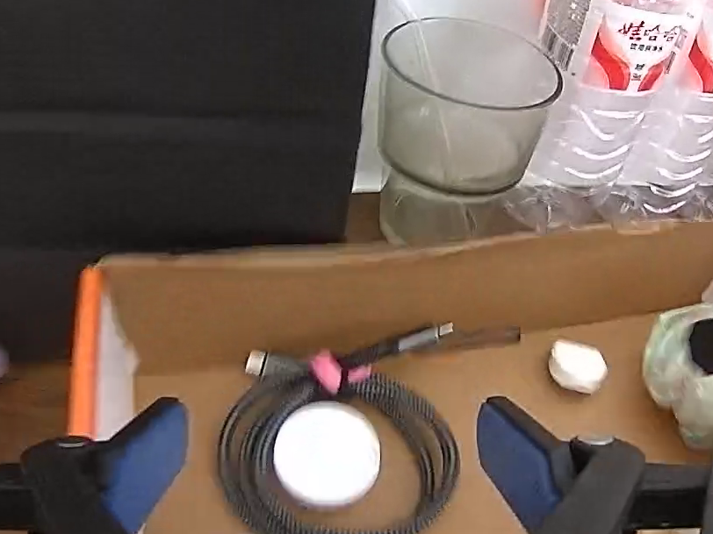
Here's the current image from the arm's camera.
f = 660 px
xyz of the white round plastic screw lid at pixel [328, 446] relative to the camera, in m, axes x forward, y right, z down.
Answer: 0.248, -0.001, 0.077
